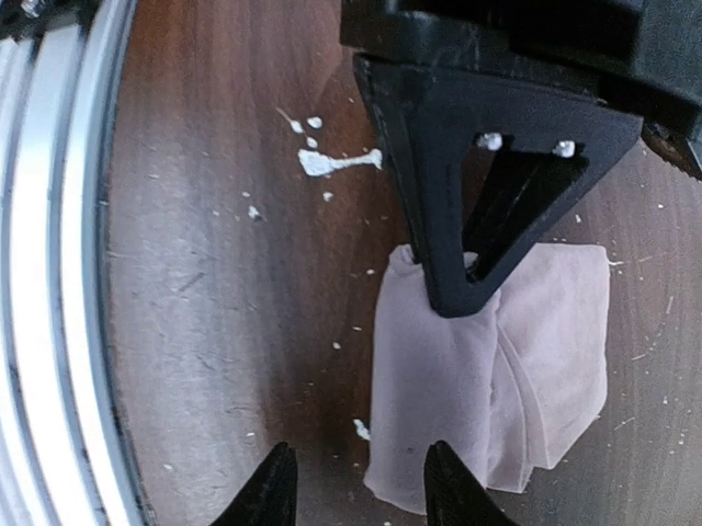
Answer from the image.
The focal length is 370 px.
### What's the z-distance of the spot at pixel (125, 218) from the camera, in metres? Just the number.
0.124

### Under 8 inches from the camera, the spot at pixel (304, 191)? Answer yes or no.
Yes

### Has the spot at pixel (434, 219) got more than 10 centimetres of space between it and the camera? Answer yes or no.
No

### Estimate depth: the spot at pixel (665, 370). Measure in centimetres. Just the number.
16.5

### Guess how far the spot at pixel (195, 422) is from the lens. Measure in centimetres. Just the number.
12.3

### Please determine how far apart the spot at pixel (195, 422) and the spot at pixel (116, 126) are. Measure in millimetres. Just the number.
123

